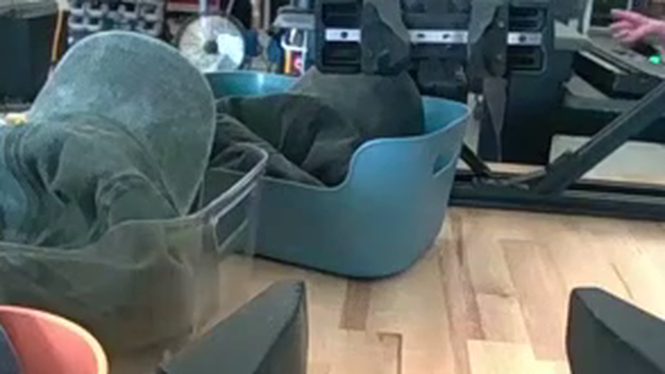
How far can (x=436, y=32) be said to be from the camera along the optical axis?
495 mm

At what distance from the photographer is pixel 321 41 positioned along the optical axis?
0.528 metres

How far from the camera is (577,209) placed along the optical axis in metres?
0.575

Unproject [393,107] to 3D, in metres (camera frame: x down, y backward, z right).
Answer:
(-0.057, -0.531, 0.045)

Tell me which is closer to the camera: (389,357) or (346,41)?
(389,357)

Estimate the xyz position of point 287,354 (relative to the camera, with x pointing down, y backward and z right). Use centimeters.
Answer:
(2.0, -8.7, -0.5)

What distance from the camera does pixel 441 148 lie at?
48.0cm

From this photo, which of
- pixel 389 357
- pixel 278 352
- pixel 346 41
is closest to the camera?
pixel 278 352

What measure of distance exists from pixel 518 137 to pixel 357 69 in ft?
0.907

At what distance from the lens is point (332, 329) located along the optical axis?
1.329 feet

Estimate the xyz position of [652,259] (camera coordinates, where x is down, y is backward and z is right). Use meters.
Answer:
(0.050, -0.491, 0.220)

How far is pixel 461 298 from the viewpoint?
1.439 feet

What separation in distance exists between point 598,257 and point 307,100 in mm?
234

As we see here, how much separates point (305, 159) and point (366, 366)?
0.675ft

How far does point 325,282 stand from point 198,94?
13.8cm

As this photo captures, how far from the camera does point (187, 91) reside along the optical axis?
0.449 m

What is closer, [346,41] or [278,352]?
[278,352]

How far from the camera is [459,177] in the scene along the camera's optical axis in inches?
24.10

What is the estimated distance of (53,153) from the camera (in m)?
0.415

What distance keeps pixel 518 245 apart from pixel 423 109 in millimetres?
126

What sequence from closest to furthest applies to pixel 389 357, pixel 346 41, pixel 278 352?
pixel 278 352 → pixel 389 357 → pixel 346 41

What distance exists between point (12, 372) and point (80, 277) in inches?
5.21

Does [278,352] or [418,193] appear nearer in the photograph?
[278,352]
